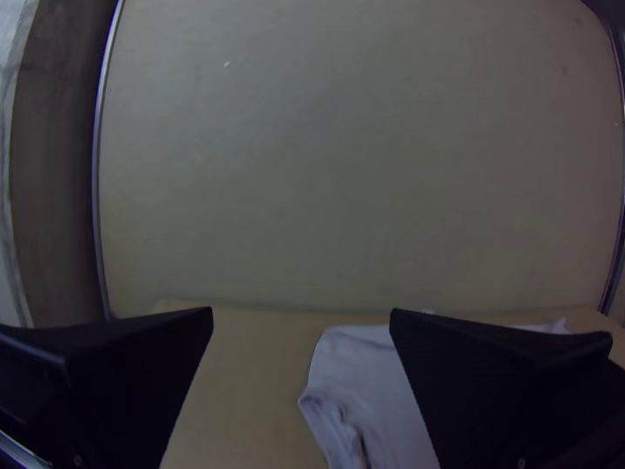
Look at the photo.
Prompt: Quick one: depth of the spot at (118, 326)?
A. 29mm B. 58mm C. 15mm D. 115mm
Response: B.

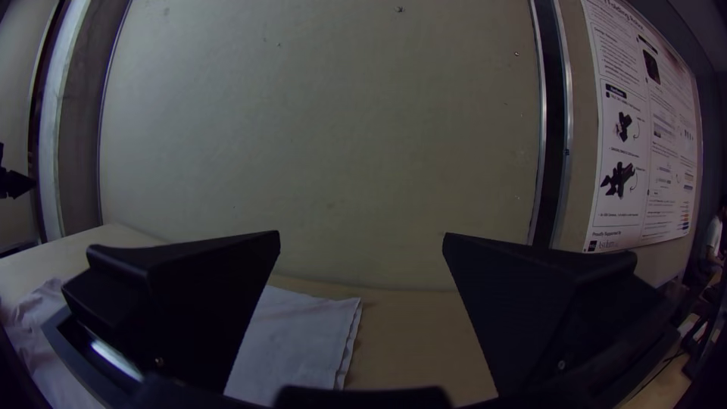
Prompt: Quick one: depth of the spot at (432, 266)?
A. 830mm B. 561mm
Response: B.

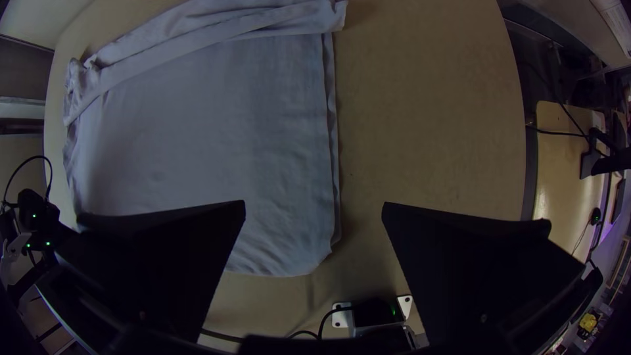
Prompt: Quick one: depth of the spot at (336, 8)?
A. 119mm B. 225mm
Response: B.

